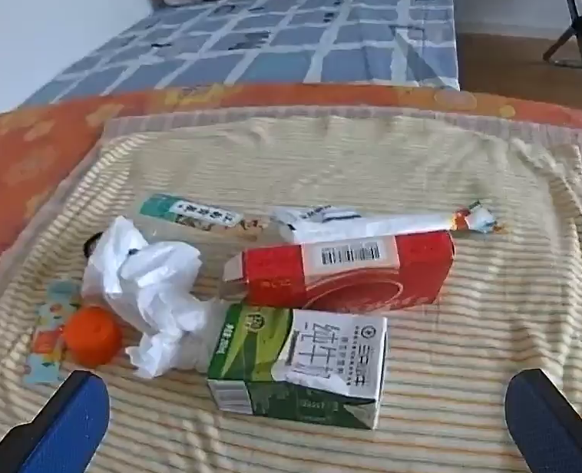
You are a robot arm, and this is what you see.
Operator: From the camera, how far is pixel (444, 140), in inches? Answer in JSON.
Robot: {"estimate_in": 19.6}
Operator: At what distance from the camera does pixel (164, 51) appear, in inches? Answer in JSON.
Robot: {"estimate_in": 40.0}
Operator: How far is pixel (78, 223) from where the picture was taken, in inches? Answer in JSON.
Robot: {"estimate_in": 18.7}
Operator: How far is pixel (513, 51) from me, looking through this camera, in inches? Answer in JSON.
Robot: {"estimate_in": 58.0}
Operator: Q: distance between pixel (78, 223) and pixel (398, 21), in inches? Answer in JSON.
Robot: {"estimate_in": 31.6}
